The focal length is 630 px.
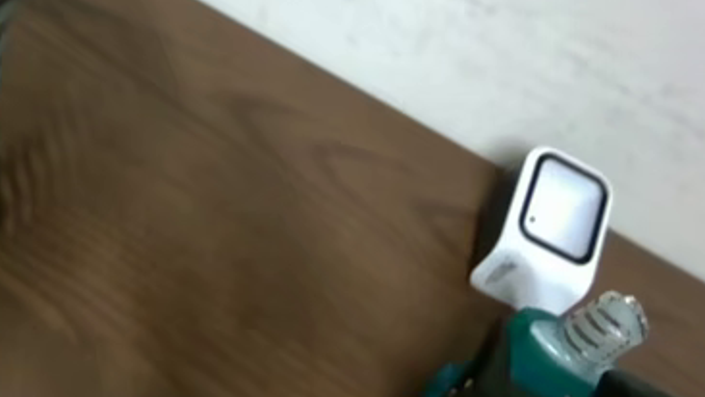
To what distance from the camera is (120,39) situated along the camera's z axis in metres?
0.54

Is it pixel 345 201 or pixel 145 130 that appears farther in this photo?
pixel 345 201

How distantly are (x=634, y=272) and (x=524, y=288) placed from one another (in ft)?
0.59

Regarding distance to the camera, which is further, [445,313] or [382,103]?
[382,103]

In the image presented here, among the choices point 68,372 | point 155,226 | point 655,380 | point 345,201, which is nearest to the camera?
point 68,372

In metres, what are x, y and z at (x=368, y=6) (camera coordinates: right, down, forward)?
(0.014, -0.174, 0.567)

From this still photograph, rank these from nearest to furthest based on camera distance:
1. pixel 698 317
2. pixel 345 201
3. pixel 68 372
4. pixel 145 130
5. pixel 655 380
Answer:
1. pixel 68 372
2. pixel 145 130
3. pixel 345 201
4. pixel 655 380
5. pixel 698 317

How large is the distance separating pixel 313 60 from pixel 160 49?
0.503 feet

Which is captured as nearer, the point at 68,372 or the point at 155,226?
the point at 68,372

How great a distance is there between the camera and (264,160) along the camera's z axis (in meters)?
0.54

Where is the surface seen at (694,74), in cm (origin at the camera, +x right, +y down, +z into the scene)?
(27.6, -10.2, 53.6)

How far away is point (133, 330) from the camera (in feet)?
1.37

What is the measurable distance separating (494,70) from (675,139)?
0.17m

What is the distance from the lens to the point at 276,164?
0.54 m

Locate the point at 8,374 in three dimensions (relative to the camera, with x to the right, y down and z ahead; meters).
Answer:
(-0.213, 0.110, 0.368)

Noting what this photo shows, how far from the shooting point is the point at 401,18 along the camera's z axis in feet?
1.86

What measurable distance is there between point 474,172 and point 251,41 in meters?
0.26

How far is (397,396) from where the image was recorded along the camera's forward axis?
478 mm

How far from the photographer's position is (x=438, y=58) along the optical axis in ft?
1.93

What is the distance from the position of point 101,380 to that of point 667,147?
1.690 feet

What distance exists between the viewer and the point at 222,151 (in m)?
0.52

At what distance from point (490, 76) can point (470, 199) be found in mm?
118

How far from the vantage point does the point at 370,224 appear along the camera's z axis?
0.55m
